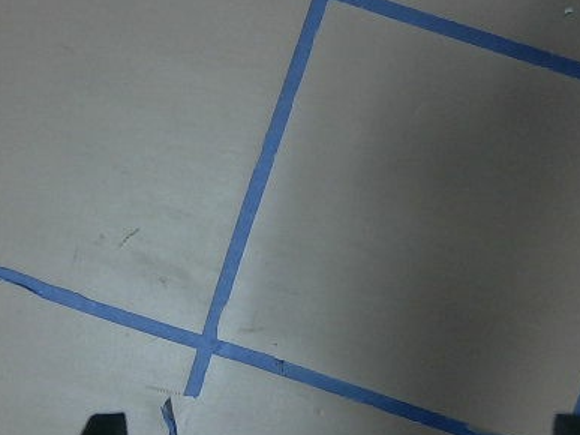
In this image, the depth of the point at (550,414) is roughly 45.4 centimeters.
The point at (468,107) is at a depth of 43.0 centimeters.
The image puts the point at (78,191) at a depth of 44.8 centimeters.
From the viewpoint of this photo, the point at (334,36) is 42.7 centimeters away.
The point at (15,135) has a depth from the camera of 44.5 centimeters.
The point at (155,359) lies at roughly 46.1 centimeters from the camera.
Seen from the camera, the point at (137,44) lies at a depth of 43.4 centimeters.
